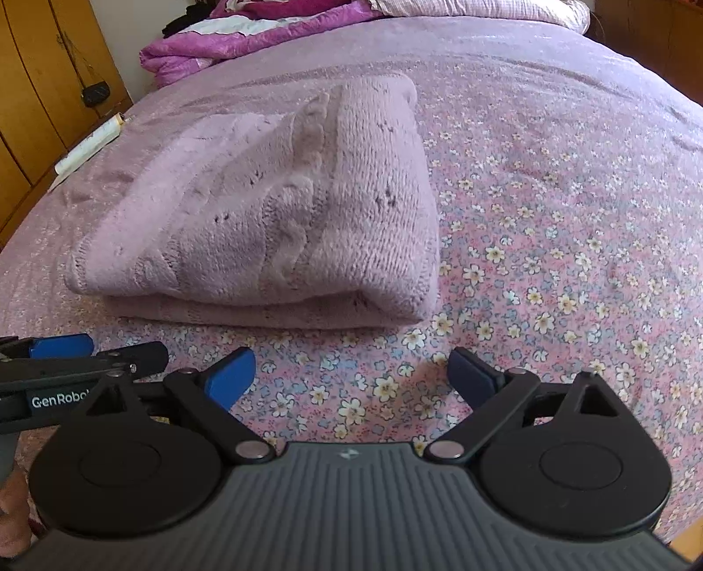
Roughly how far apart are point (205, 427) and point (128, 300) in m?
0.167

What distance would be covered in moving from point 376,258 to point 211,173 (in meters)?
0.150

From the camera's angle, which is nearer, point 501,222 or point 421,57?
point 501,222

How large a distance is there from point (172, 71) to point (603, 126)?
4.468 ft

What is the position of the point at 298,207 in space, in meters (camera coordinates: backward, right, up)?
(-0.142, -0.023, 0.030)

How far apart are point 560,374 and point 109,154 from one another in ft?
2.591

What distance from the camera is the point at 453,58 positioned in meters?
0.445

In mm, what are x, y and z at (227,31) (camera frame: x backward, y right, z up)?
(-1021, -518, 1020)

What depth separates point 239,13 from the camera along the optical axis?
1149 mm

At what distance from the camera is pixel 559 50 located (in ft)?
1.650

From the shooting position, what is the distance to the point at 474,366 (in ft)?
0.341

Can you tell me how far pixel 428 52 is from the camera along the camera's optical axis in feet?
1.629

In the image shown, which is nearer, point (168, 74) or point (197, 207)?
point (197, 207)

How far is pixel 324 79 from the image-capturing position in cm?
43.2

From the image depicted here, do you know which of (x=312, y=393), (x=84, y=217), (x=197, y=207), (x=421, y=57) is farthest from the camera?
(x=421, y=57)

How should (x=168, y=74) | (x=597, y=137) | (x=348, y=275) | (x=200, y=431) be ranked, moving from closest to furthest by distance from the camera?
(x=200, y=431) → (x=348, y=275) → (x=597, y=137) → (x=168, y=74)

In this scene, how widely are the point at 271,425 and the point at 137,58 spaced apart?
9.352 feet

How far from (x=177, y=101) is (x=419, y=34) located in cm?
65.2

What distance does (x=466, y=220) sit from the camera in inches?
7.80

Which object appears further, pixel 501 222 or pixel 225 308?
pixel 501 222

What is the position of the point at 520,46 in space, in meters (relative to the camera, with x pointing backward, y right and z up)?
(-0.512, 0.369, 0.496)

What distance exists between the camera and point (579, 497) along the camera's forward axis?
35 millimetres

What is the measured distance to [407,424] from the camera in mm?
134
